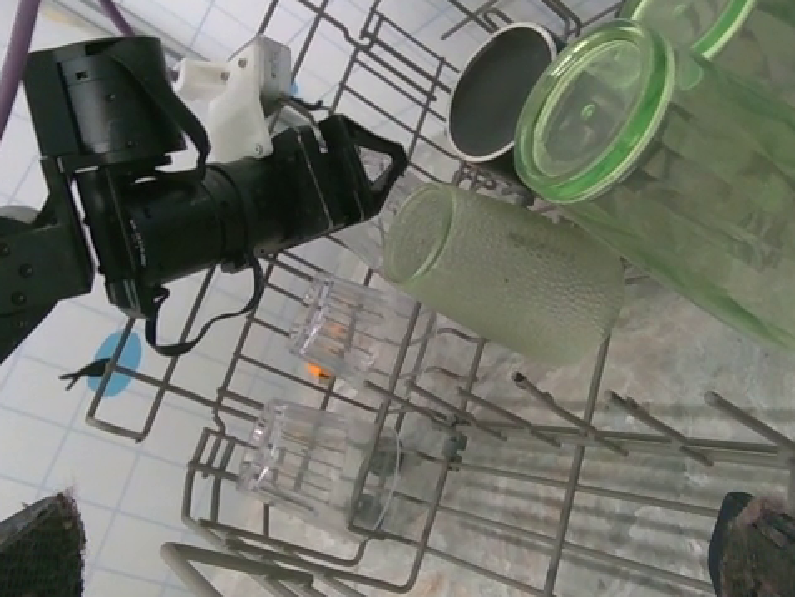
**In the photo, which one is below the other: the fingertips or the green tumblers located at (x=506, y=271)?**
In the photo, the fingertips are below the green tumblers located at (x=506, y=271).

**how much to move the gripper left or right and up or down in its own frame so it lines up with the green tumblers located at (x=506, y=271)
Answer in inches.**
It's 2.2 inches to the right and 2.3 inches down.

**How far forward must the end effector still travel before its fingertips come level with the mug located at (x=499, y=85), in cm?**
30.1 centimetres from the fingertips.

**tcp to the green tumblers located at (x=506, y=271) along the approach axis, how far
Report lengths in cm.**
22.3 centimetres in the pointing direction.

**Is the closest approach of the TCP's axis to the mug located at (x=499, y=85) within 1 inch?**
no

